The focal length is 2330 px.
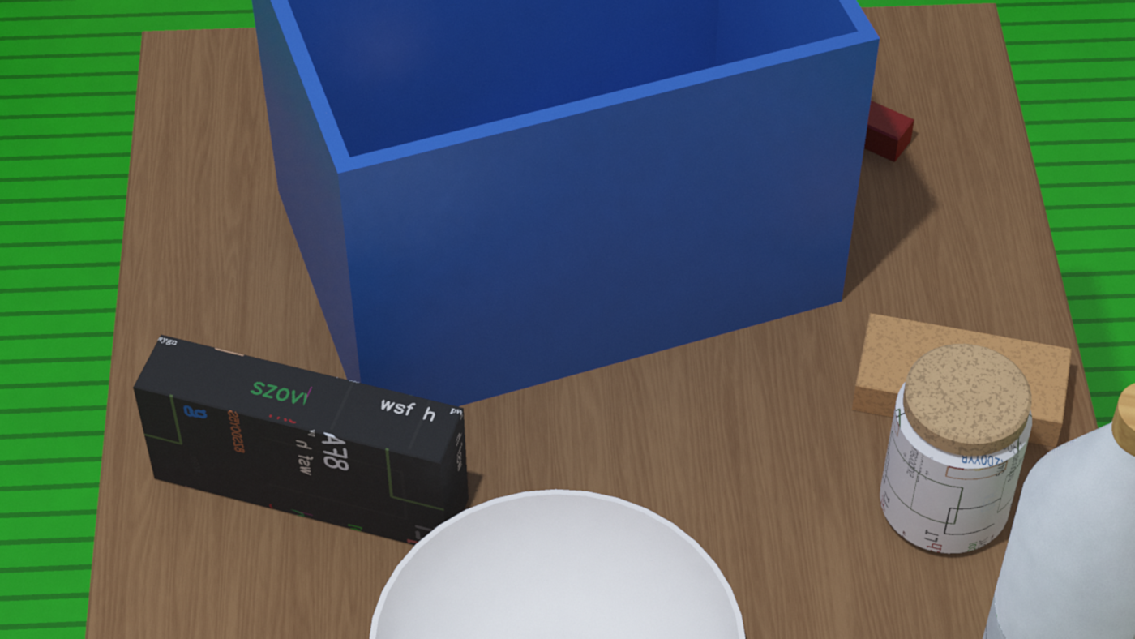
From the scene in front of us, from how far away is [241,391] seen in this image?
126.2cm

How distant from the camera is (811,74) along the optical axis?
1.249 meters

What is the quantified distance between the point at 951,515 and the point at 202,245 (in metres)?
0.494

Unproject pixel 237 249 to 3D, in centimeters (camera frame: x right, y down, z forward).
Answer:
(-20.4, -4.3, 144.2)

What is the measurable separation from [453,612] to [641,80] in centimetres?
40.9

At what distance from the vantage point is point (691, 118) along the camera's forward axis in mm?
1243

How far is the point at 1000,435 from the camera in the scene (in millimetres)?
1221

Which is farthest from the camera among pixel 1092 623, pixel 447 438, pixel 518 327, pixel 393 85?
pixel 393 85

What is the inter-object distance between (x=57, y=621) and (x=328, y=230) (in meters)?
0.894

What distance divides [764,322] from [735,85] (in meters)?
0.213

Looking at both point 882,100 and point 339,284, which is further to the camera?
point 882,100

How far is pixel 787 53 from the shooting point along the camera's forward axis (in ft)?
4.064

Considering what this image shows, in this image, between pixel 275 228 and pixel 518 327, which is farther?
pixel 275 228

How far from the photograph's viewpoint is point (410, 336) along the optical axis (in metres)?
1.302

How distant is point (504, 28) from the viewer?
4.660ft

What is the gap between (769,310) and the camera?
1.398 meters

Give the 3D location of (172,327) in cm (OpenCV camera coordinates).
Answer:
(-23.8, 0.5, 140.3)
